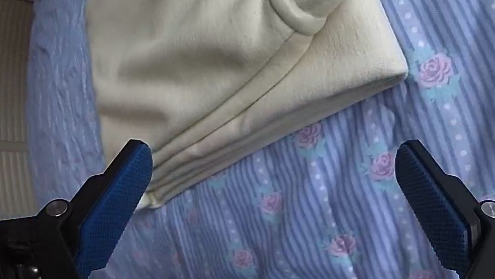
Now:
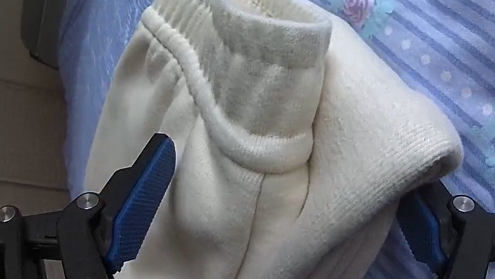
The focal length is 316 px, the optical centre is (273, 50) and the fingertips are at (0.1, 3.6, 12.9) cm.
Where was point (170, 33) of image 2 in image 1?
out of view
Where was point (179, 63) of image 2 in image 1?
out of view
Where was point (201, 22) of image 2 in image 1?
out of view
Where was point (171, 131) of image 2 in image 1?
out of view
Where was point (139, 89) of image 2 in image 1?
out of view
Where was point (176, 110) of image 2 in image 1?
out of view
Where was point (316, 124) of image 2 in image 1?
[331, 14]
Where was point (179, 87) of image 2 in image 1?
out of view
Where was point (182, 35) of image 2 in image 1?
out of view
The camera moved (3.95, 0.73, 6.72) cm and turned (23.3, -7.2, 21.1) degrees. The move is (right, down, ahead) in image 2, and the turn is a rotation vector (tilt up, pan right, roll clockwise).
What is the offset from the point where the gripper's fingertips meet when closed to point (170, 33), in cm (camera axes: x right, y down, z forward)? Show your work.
Match in image 1: out of view, so can't triangulate
Depth ≈ 16.2 cm
Right of the camera ≈ -5.5 cm
Down from the camera ≈ -0.9 cm
Offset = (right, down, depth) − fingertips = (-5.5, -0.9, 16.2) − (0.1, 3.6, 12.9) = (-5.6, -4.5, 3.3) cm
Between the fingers? no
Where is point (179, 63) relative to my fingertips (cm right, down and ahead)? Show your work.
Match in image 1: out of view, so can't triangulate
Depth ≈ 14.9 cm
Right of the camera ≈ -4.6 cm
Down from the camera ≈ 0.6 cm
Offset = (right, down, depth) − fingertips = (-4.6, 0.6, 14.9) − (0.1, 3.6, 12.9) = (-4.7, -3.0, 2.0) cm
Between the fingers? no
